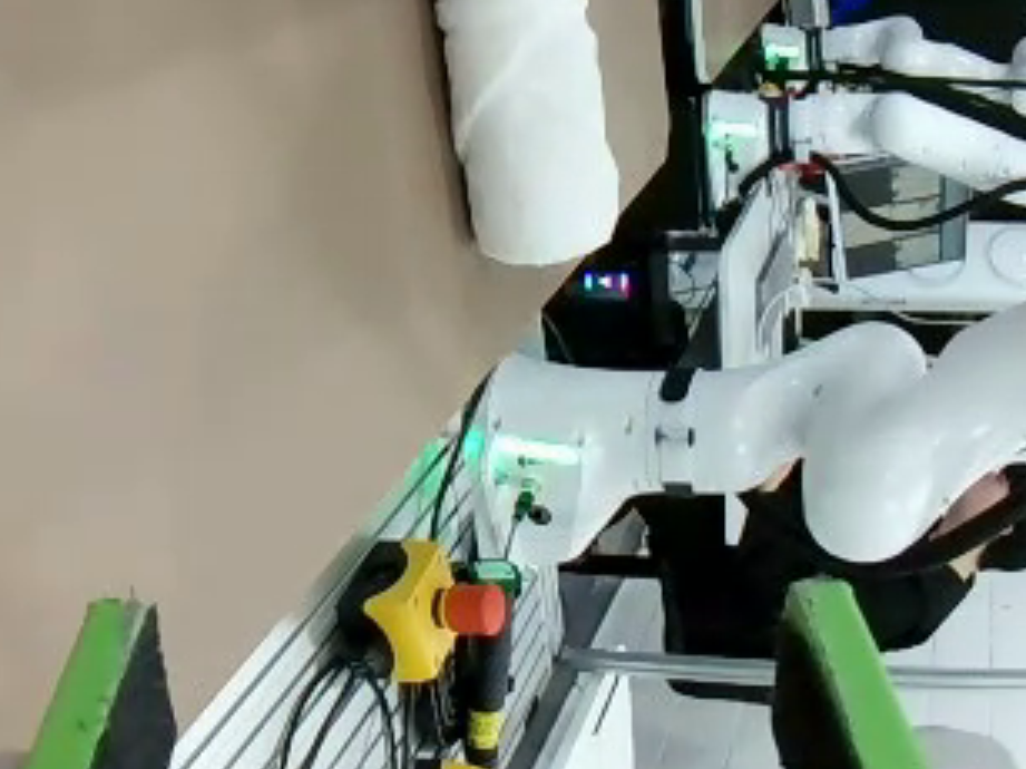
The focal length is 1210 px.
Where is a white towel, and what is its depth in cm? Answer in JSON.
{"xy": [523, 61], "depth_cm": 59.5}
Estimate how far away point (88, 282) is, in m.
0.365
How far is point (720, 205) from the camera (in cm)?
222.6
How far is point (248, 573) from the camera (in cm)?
45.3
